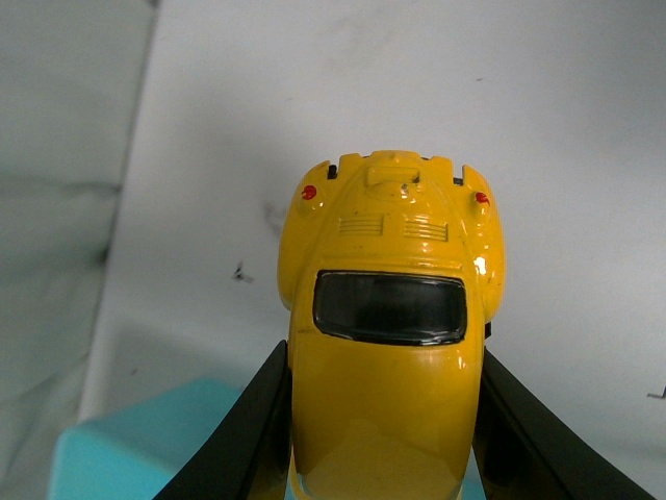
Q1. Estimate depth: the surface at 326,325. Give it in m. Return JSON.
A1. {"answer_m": 0.076}

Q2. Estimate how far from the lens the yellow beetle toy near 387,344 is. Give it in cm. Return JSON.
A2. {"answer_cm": 7.3}

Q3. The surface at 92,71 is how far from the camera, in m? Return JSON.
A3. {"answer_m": 0.255}

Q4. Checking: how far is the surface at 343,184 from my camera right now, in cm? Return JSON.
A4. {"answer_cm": 8.4}

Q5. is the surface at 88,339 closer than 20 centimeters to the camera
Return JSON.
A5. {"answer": false}

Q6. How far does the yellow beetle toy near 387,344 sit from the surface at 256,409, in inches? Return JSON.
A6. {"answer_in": 1.0}

